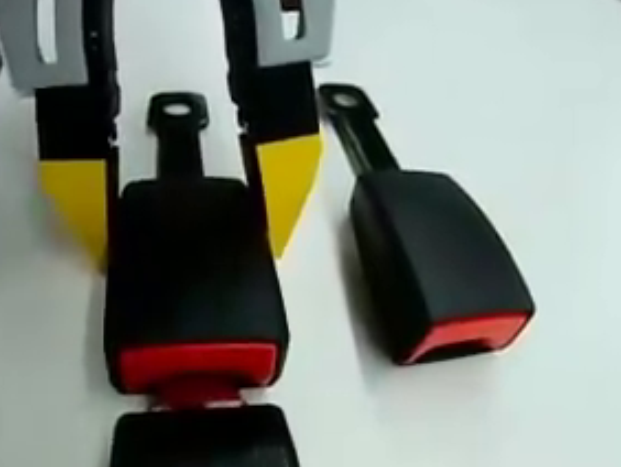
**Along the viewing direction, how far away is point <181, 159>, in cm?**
Around 19.5 cm.

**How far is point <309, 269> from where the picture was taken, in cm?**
Around 18.2 cm.

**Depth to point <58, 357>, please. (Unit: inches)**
Around 5.4 in.

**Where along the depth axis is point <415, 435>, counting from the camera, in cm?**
Around 14.9 cm.

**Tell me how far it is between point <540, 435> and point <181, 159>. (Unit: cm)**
Around 18.9 cm.

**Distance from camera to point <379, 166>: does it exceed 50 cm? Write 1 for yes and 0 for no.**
0

